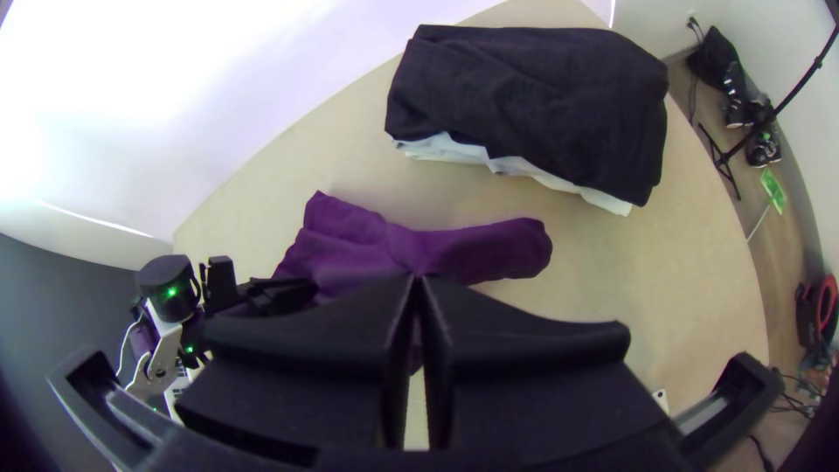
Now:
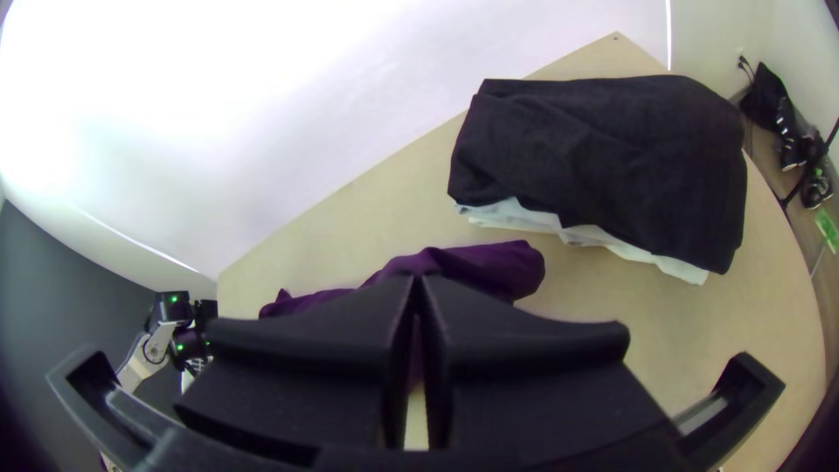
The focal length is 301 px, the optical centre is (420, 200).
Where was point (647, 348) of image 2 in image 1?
[578, 271]
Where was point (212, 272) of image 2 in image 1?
[166, 233]
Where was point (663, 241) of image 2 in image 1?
[583, 174]
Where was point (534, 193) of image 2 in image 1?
[463, 128]
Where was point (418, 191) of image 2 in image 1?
[357, 130]
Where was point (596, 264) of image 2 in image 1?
[524, 193]
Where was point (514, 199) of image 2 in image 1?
[445, 134]
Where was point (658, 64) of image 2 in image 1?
[597, 18]
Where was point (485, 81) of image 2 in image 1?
[420, 27]
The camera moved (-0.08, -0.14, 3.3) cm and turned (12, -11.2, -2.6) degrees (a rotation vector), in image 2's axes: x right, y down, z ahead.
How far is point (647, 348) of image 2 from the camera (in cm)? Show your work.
In image 1: (578, 271)
Lens distortion: too large to triangulate
Estimated depth ≈ 21.7 cm
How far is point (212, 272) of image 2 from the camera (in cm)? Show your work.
In image 1: (166, 233)
Lens distortion: too large to triangulate
Estimated depth ≈ 103.0 cm
